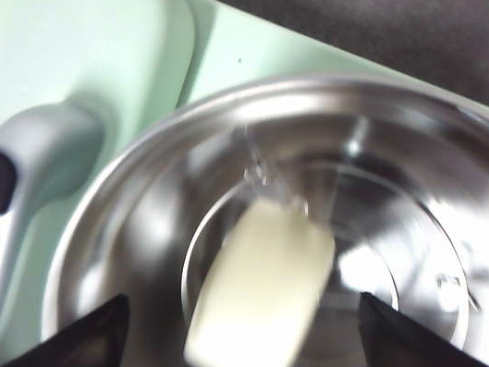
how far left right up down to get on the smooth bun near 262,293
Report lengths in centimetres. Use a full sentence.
Aligning the claw with the smooth bun near 262,293 in the gripper frame takes 0.5 centimeters to the right and 0.6 centimeters up.
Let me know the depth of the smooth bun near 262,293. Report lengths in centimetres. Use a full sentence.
As far as I can tell, the smooth bun near 262,293 is 12.0 centimeters from the camera.
